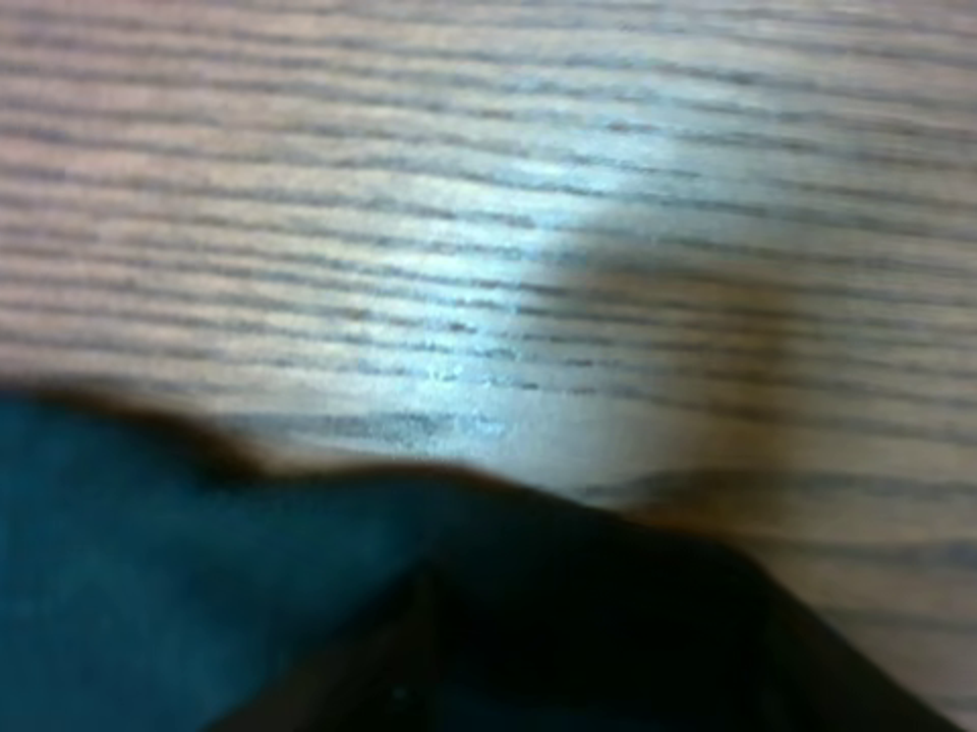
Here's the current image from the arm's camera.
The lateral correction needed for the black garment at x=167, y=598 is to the left.
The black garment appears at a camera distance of 4 inches.
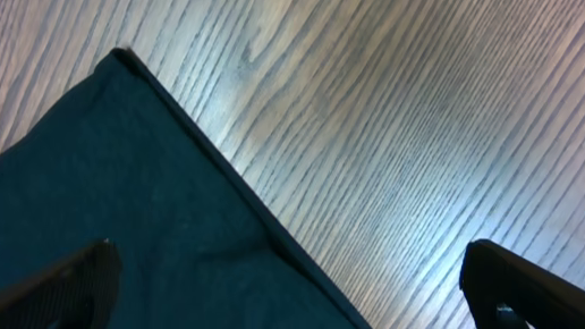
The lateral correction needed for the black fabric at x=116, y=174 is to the left.
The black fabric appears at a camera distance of 9 inches.
